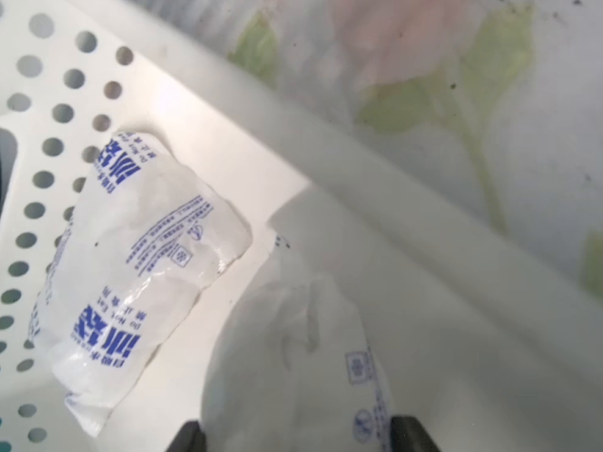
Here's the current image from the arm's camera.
In a horizontally flipped, selfie-style version of this photo, is the white ice pack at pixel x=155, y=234 on the left or right?
Answer:
Right
Taking x to grow rightward, would the offset dx = x_centre - x_object for the white ice pack be negative or positive?
Answer:
Positive
